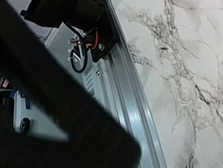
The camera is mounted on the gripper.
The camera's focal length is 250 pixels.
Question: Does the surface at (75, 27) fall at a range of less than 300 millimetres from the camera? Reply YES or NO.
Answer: NO.

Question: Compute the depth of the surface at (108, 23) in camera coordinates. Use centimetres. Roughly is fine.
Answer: 45

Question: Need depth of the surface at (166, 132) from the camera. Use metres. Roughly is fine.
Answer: 0.28

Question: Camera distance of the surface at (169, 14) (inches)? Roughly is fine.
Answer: 13

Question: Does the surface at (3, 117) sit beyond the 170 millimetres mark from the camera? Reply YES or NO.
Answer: NO.

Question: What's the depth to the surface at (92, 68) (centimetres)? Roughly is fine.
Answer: 47

